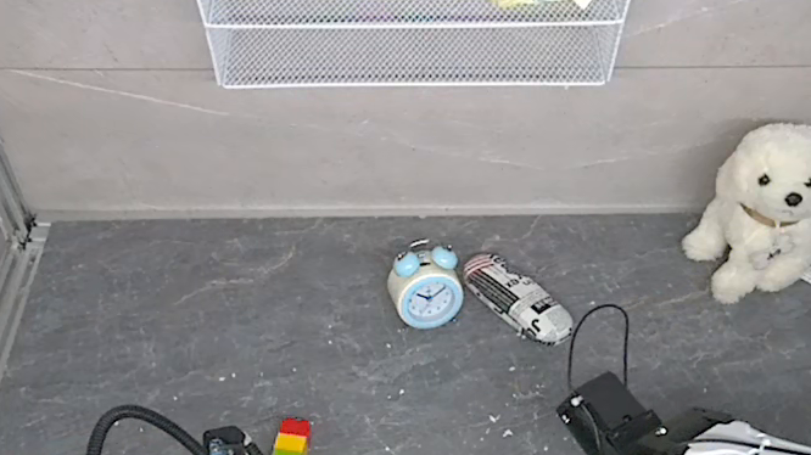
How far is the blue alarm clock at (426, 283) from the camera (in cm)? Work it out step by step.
True span ≈ 11.7 cm
Edge pixels: (426, 236), (426, 330)
Apparent span = 330 - 236 = 94 px
Focal length ≈ 890 px
Distance from the camera = focal length · true span / apparent span = 890 · 11.7 / 94 = 110.8 cm
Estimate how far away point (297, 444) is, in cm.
97.0
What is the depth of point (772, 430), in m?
1.019
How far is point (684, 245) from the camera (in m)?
1.182
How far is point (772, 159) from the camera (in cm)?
101.4
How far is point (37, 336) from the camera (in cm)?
111.0
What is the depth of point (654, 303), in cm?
114.3
